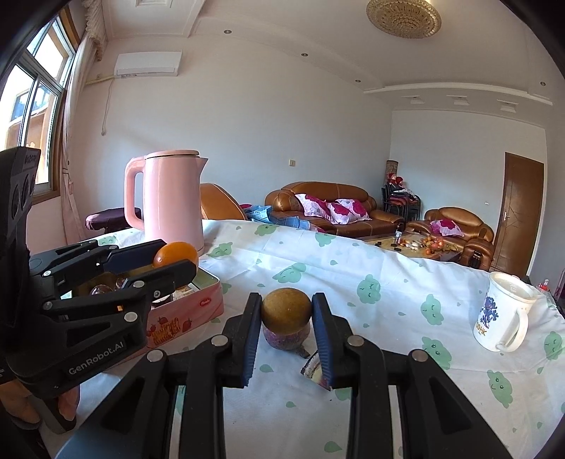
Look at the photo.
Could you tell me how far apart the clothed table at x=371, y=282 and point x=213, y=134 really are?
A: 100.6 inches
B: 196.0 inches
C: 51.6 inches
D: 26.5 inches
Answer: A: 100.6 inches
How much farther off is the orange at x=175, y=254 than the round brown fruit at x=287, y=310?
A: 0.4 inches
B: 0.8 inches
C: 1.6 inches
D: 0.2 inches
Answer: C: 1.6 inches
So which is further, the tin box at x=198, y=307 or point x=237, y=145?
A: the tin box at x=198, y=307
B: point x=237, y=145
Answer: B: point x=237, y=145
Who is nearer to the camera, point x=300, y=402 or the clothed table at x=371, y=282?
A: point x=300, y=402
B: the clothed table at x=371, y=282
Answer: A: point x=300, y=402
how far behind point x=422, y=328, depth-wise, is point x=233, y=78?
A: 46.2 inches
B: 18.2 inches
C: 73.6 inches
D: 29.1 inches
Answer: C: 73.6 inches
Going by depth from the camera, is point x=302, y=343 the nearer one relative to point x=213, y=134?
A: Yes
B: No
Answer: A: Yes
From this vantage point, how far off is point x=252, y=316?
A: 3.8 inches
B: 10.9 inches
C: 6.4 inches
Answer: A: 3.8 inches
